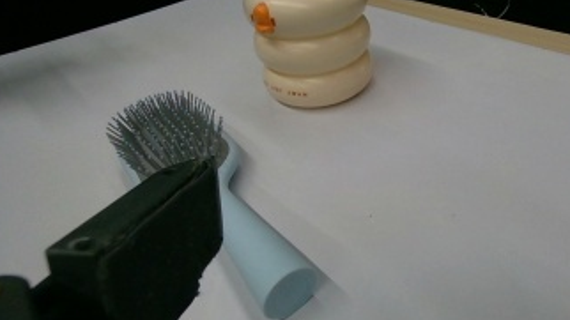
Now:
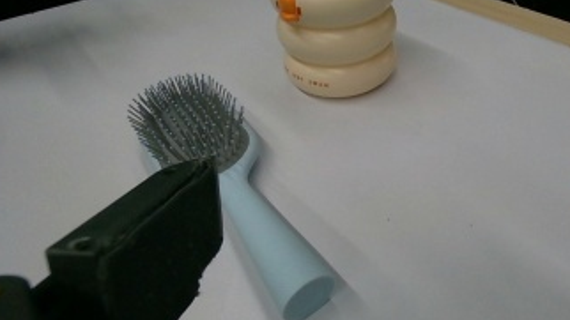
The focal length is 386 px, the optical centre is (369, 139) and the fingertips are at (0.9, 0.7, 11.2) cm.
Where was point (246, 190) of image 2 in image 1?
[227, 196]
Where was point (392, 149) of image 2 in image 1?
[372, 151]
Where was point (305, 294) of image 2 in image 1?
[285, 287]
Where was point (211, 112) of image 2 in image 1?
[190, 122]
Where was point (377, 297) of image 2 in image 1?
[362, 291]
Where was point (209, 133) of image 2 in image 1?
[188, 141]
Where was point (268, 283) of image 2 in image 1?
[247, 281]
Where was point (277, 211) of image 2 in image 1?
[257, 214]
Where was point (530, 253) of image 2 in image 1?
[516, 248]
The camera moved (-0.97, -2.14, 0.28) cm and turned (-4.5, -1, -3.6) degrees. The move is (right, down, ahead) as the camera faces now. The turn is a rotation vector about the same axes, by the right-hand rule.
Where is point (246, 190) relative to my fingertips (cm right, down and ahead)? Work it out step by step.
Match in image 1: (227, 196)
Lens distortion: small
Corrected for the turn = (227, 196) rotated by (4.5, 1, 3.6) degrees = (233, 156)
Parallax in y = 156 − 190 = -34 px
Pixels from centre = 156 − 139 = 17 px
Depth = (focal length × move down − pixels from centre × move ahead) / parallax = (386 × (-2.14) − 17 × 0.28) / (-34) = (-826.04 − 4.76) / (-34) = -830.8 / (-34) = 24.4 cm
Right of the camera = (x − centre x) × depth / focal length = (246 − 369) × 24.4 / 386 = -7.8 cm
Down from the camera = (y − centre y) × depth / focal length = (190 − 139) × 24.4 / 386 = 3.2 cm
Offset = (right, down, depth) − fingertips = (-7.8, 3.2, 24.4) − (0.9, 0.7, 11.2) = (-8.7, 2.5, 13.2) cm
Between the fingers? no
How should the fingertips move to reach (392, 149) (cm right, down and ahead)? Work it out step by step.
Match in image 1: (372, 151)
Lens distortion: small
Corrected for the turn = (372, 151) rotated by (4.5, 1, 3.6) degrees = (379, 121)
Parallax in y = 121 − 149 = -28 px
Pixels from centre = 121 − 139 = -18 px
Depth = (focal length × move down − pixels from centre × move ahead) / parallax = (386 × (-2.14) − (-18) × 0.28) / (-28) = (-826.04 − (-5.04)) / (-28) = -821 / (-28) = 29.3 cm
Right of the camera = (x − centre x) × depth / focal length = (392 − 369) × 29.3 / 386 = 1.7 cm
Down from the camera = (y − centre y) × depth / focal length = (149 − 139) × 29.3 / 386 = 0.8 cm
Offset = (right, down, depth) − fingertips = (1.7, 0.8, 29.3) − (0.9, 0.7, 11.2) = (0.8, 0.1, 18.1) cm
Between the fingers? no
